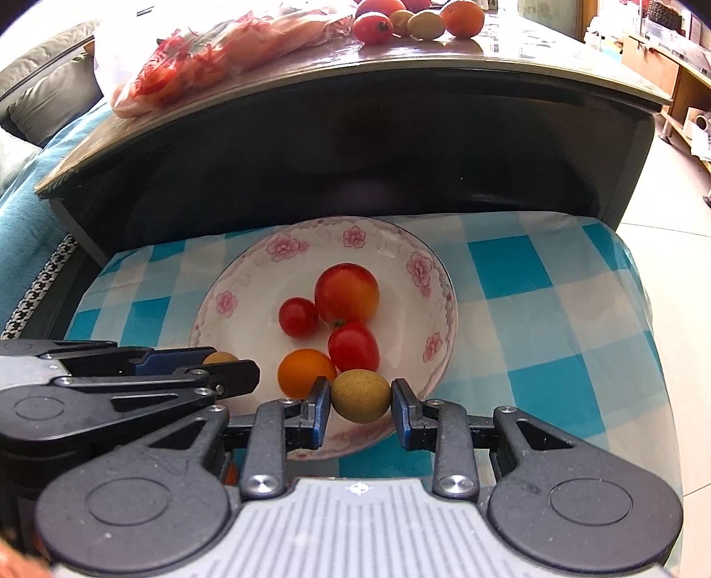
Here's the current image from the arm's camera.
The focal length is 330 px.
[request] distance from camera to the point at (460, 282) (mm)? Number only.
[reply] 235
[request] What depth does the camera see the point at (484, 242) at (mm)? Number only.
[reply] 251
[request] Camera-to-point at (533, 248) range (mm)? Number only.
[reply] 237
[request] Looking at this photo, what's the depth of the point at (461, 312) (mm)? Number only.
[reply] 222
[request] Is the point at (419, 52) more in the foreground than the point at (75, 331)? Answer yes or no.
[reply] Yes.
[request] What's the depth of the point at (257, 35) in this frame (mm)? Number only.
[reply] 181
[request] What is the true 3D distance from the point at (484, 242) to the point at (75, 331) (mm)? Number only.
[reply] 445
